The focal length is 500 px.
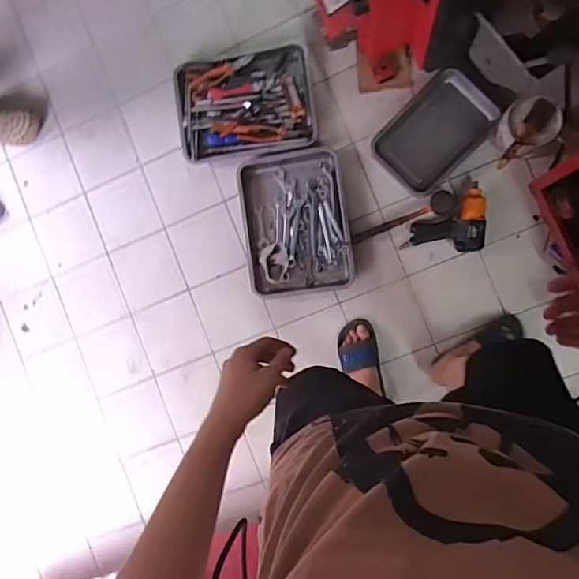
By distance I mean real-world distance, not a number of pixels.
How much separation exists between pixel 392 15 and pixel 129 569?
1.295 metres

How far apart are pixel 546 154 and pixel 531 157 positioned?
0.116 ft

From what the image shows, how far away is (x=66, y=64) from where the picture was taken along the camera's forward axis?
5.031 feet

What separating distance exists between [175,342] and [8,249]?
2.040ft

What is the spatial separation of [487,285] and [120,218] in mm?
1088

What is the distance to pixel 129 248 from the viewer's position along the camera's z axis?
5.028 ft

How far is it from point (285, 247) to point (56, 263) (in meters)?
0.735

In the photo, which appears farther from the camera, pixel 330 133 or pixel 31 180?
pixel 31 180

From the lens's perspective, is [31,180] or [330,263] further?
[31,180]

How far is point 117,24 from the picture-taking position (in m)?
1.494

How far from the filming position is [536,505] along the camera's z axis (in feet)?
1.085

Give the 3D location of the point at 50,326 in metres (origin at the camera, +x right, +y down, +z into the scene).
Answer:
(-0.769, 0.118, 1.593)

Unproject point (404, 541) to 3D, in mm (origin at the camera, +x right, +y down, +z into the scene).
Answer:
(67, 148, 291)

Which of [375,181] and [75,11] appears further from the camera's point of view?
[75,11]

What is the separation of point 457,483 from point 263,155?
1207 millimetres

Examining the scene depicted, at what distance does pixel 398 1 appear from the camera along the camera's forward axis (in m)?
1.212

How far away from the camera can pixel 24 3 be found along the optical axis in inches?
61.36

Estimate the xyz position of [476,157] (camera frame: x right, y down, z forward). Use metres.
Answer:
(0.491, -0.348, 1.305)

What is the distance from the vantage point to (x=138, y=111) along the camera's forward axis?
4.981ft

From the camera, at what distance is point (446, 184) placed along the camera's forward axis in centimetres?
133.0

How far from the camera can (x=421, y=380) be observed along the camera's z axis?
1.384 meters
